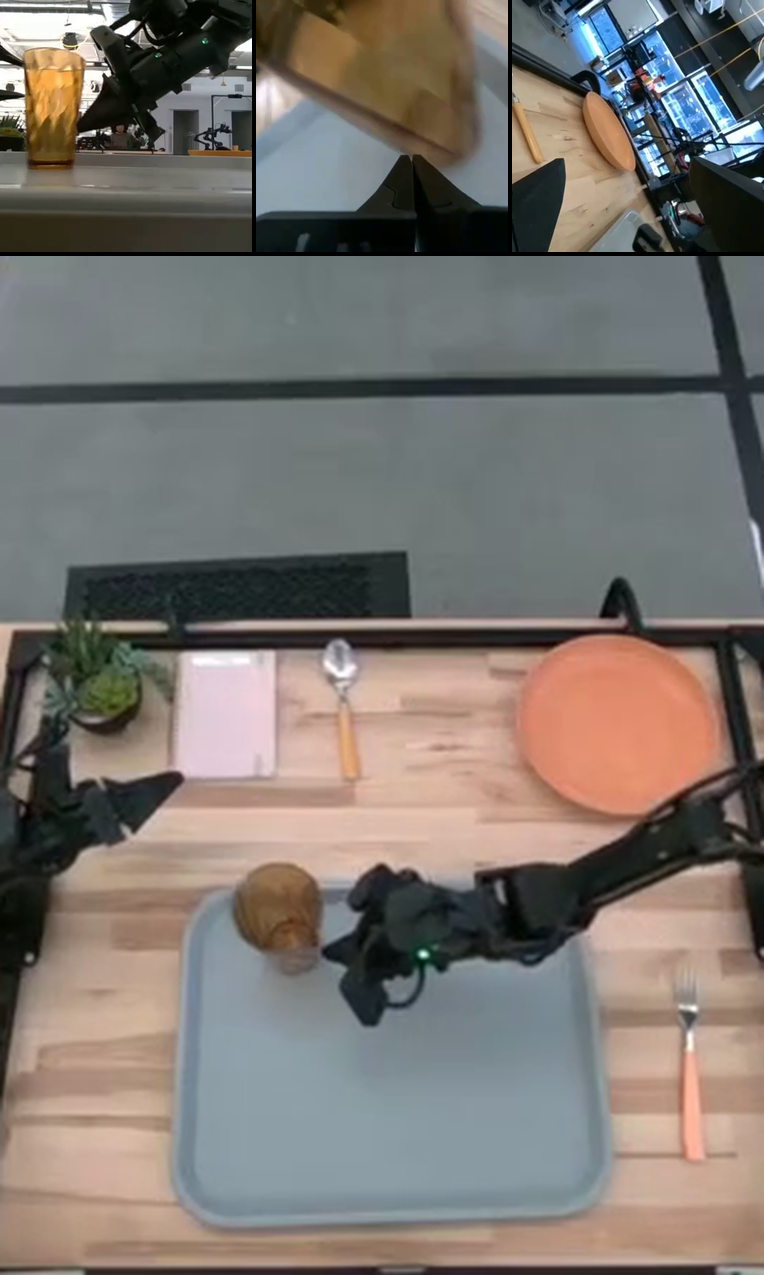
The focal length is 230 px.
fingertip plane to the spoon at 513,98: 9.6 inches
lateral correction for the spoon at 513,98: left
